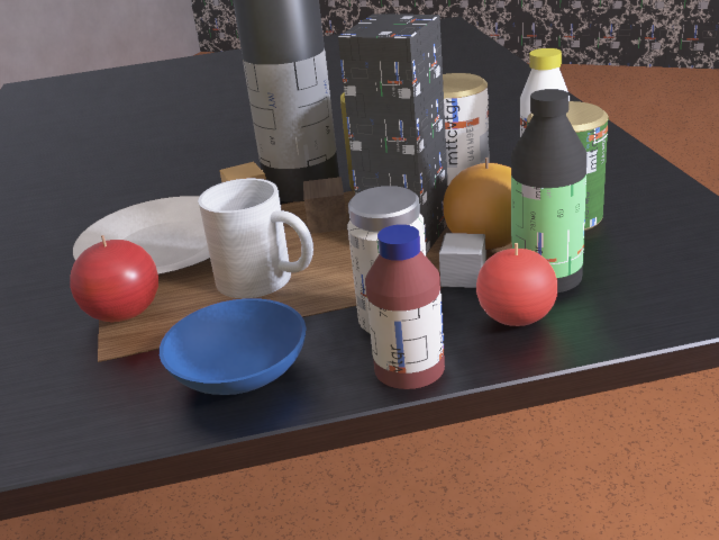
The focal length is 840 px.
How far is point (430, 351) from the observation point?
61.8 cm

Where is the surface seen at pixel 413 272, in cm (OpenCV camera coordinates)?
(3.8, 0.2, 59.0)

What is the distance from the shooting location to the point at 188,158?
108.7 cm

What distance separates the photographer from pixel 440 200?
821 mm

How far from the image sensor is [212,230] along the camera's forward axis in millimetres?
738

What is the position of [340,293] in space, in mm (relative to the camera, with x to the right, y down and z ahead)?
(-17, 21, 756)

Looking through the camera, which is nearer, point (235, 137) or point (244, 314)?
point (244, 314)

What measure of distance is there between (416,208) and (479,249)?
4.26 inches

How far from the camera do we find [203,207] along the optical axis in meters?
0.73

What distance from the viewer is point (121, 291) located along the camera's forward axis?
71.2 centimetres

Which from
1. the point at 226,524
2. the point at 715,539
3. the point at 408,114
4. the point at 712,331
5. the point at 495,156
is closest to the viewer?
the point at 712,331

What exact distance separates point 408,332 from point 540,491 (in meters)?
1.19

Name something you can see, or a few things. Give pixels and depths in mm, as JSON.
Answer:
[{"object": "cube", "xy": [461, 259], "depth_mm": 728}, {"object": "mug", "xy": [249, 237], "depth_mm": 735}, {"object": "box", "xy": [398, 109], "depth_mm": 731}, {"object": "bottle", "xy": [551, 188], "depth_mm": 674}]

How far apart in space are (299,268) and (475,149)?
26.5 cm

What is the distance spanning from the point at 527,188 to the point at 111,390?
370 mm

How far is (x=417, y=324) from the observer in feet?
1.97

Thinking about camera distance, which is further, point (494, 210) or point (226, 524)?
point (226, 524)

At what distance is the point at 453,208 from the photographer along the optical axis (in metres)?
0.77
